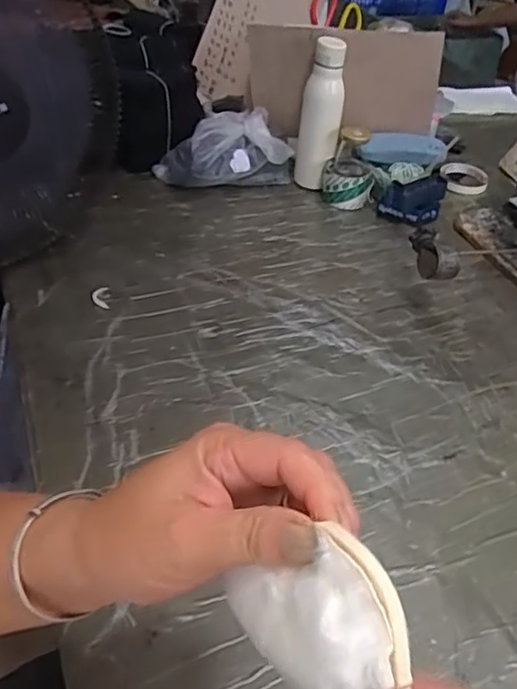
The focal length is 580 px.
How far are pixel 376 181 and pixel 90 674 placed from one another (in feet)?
2.564

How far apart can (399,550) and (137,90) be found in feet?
2.802

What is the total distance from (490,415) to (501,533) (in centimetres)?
14.6

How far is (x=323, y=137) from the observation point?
0.930 m

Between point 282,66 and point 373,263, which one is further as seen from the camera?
point 282,66

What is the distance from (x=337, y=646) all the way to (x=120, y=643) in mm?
326

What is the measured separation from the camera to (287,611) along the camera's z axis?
0.219 metres

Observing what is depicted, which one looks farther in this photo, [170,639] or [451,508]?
[451,508]

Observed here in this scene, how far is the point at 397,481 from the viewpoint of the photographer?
57.1cm

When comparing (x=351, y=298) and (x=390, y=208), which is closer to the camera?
(x=351, y=298)

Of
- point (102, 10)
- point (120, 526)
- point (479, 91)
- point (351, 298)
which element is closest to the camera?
point (120, 526)

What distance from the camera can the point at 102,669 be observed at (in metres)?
0.455

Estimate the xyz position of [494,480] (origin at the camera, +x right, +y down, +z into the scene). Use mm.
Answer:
(241, 137, 570)

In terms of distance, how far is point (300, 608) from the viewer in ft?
0.693

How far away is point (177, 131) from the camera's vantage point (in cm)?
110.3

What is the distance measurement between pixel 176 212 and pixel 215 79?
0.333m

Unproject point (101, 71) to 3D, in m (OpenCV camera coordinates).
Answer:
(-0.253, -0.456, 1.001)

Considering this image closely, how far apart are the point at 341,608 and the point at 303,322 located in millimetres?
562

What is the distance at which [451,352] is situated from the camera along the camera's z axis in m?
0.710

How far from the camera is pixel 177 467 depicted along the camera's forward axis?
0.852 ft

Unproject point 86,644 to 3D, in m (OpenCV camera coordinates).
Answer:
(-0.123, 0.220, 0.467)

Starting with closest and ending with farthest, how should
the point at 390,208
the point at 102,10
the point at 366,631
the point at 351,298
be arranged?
1. the point at 366,631
2. the point at 351,298
3. the point at 390,208
4. the point at 102,10

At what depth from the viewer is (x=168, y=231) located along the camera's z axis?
889 millimetres
